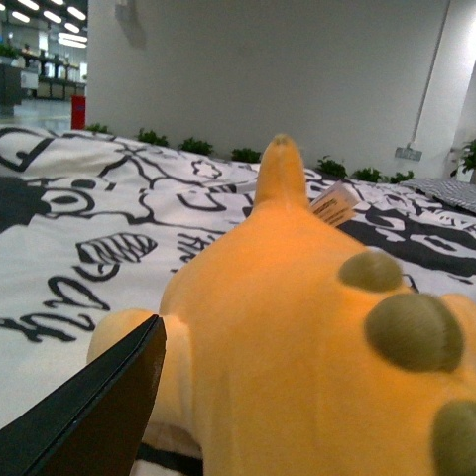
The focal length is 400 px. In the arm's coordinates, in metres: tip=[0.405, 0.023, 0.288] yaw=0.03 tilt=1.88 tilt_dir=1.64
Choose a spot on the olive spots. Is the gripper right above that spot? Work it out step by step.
Olive spots: pixel (416, 332)
Spot straight below the gripper: (322, 330)
Offset right in the picture ≈ 0.018 m
Offset up in the picture ≈ -0.017 m
Picture right, in the arm's axes = (cos(yaw), sin(yaw)) = (cos(0.03), sin(0.03)) = (1.000, 0.030)
Picture up, in the arm's axes = (-sin(yaw), cos(yaw)) = (-0.030, 1.000)
Move = offset right * picture right + offset up * picture up = 0.018 * (1.000, 0.030) + (-0.017) * (-0.030, 1.000) = (0.019, -0.016) m
Target = tip + move = (0.405, 0.023) + (0.019, -0.016) = (0.424, 0.007) m
Length of the move = sqrt(0.019^2 + (-0.016)^2) = 0.025 m
Lined up (within 0.02 m)? 0.025 >= 0.02, so no
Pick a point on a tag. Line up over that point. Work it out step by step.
Tag: pixel (333, 202)
Spot straight below the gripper: (322, 330)
Offset right in the picture ≈ 0.018 m
Offset up in the picture ≈ 0.165 m
Picture right, in the arm's axes = (cos(yaw), sin(yaw)) = (cos(0.03), sin(0.03)) = (1.000, 0.030)
Picture up, in the arm's axes = (-sin(yaw), cos(yaw)) = (-0.030, 1.000)
Move = offset right * picture right + offset up * picture up = 0.018 * (1.000, 0.030) + 0.165 * (-0.030, 1.000) = (0.013, 0.166) m
Target = tip + move = (0.405, 0.023) + (0.013, 0.166) = (0.418, 0.189) m
Length of the move = sqrt(0.013^2 + 0.166^2) = 0.167 m
Lined up already (within 0.02 m)? 0.167 >= 0.02, so no
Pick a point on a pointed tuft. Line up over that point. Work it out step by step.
Pointed tuft: pixel (282, 170)
Spot straight below the gripper: (322, 330)
Offset right in the picture ≈ -0.018 m
Offset up in the picture ≈ 0.149 m
Picture right, in the arm's axes = (cos(yaw), sin(yaw)) = (cos(0.03), sin(0.03)) = (1.000, 0.030)
Picture up, in the arm's axes = (-sin(yaw), cos(yaw)) = (-0.030, 1.000)
Move = offset right * picture right + offset up * picture up = -0.018 * (1.000, 0.030) + 0.149 * (-0.030, 1.000) = (-0.022, 0.148) m
Target = tip + move = (0.405, 0.023) + (-0.022, 0.148) = (0.383, 0.171) m
Length of the move = sqrt((-0.022)^2 + 0.148^2) = 0.150 m
Lined up already (within 0.02 m)? 0.150 >= 0.02, so no
